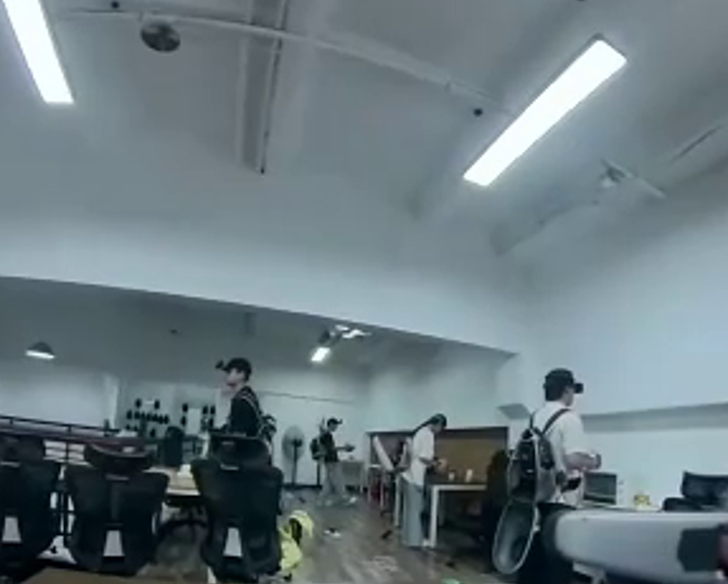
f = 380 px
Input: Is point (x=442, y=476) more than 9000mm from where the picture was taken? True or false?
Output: False
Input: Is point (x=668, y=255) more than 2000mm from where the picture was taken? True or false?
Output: True
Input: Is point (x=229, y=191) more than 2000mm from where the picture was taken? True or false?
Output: True
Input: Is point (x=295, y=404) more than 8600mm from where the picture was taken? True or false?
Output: False
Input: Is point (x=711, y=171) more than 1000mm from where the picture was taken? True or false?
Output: True
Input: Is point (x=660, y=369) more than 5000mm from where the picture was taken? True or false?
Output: False
